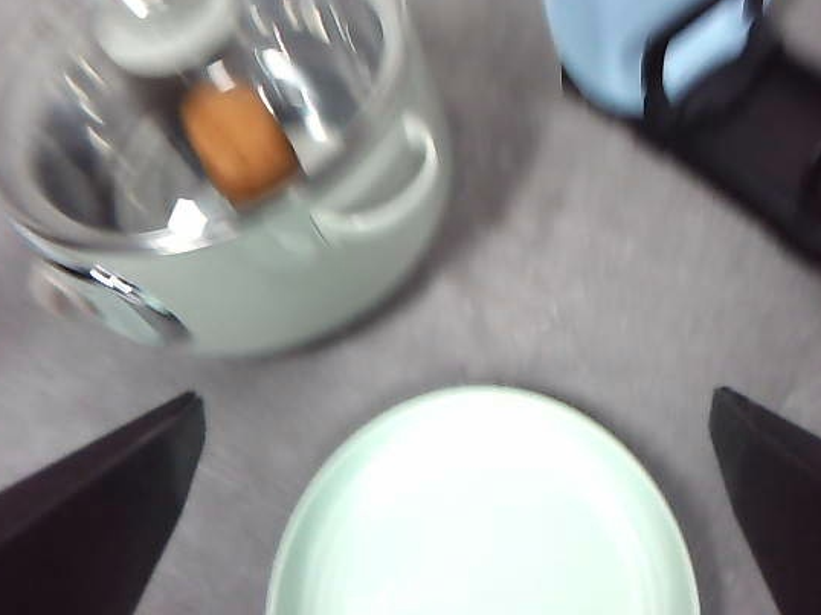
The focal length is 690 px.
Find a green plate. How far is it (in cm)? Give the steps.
Pixel: (479, 499)
Opposite edges: (301, 501), (664, 501)
Size in pixels = 664 - 301 = 363 px
Actual size ~ 17.9 cm
Distance from the camera = focal length * actual size / size in pixels = 690 * 17.9 / 363 = 34.0 cm
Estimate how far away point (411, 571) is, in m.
0.35
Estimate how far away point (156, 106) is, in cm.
44.0
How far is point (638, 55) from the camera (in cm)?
45.5
